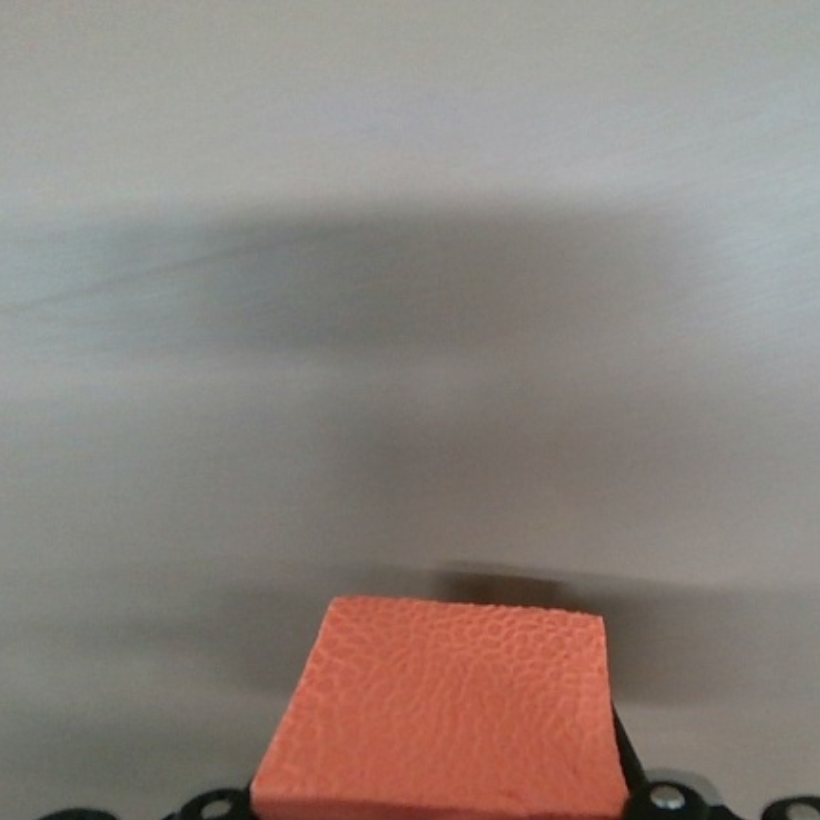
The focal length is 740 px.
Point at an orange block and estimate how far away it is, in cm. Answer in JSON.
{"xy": [437, 777], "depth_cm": 11.6}
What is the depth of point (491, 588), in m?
0.182
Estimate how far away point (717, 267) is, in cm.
15.8
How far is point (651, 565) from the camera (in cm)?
17.5
